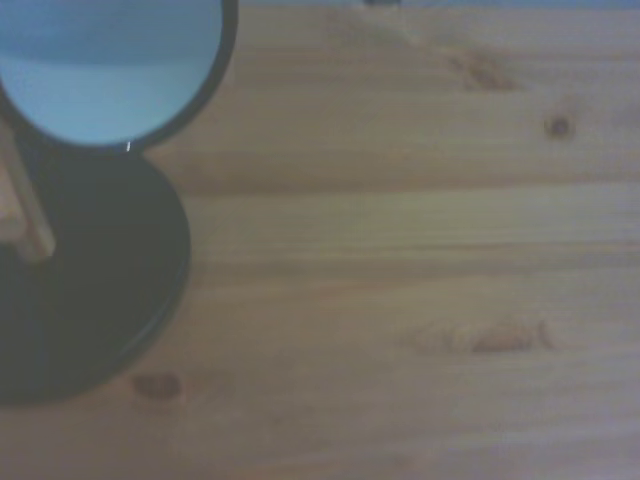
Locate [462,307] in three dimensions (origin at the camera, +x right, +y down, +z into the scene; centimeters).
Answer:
(8.0, 3.6, 34.4)

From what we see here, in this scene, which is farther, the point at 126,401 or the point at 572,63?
the point at 572,63

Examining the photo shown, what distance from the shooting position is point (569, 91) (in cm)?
43.8

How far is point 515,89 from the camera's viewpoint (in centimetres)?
43.5

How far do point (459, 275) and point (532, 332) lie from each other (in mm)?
50

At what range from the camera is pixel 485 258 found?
36.1 centimetres

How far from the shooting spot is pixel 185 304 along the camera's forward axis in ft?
1.076

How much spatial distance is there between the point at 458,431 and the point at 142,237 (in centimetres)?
19.2

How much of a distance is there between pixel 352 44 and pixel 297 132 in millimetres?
95

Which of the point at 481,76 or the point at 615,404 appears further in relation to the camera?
the point at 481,76

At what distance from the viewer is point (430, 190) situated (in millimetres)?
382

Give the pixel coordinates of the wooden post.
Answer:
(25, 205)

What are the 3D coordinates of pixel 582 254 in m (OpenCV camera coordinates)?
(0.157, 0.007, 0.369)

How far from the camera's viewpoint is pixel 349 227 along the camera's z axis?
14.29 inches

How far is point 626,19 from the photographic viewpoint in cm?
48.4

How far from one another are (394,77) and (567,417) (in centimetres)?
24.6

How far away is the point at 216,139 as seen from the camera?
388 millimetres
